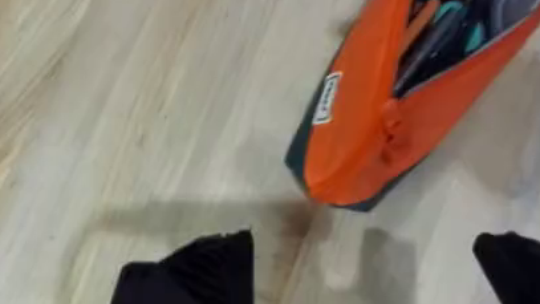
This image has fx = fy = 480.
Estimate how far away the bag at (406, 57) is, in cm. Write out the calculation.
True size: about 9.5 cm
Edges: (357, 18), (470, 107)
Size in pixels = sqrt((470 - 357)^2 + (107 - 18)^2) = 144 px
Distance from the camera = focal length * true size / size in pixels = 480 * 9.5 / 144 = 31.7 cm
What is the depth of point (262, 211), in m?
0.373
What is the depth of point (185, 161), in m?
0.375
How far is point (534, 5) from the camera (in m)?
0.304
